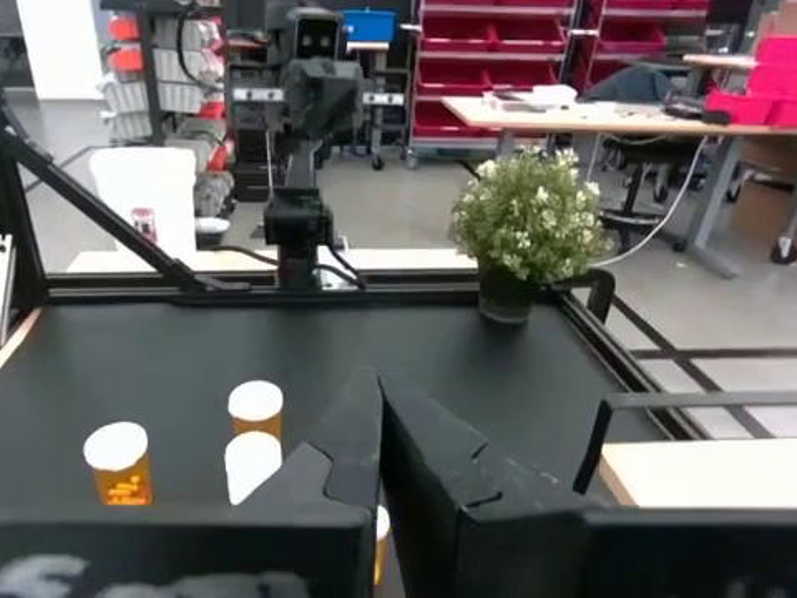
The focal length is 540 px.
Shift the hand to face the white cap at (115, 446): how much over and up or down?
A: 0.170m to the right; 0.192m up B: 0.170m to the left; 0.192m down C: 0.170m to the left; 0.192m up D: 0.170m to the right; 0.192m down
B: 0.170m to the left; 0.192m down
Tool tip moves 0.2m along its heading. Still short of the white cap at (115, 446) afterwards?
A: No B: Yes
B: Yes
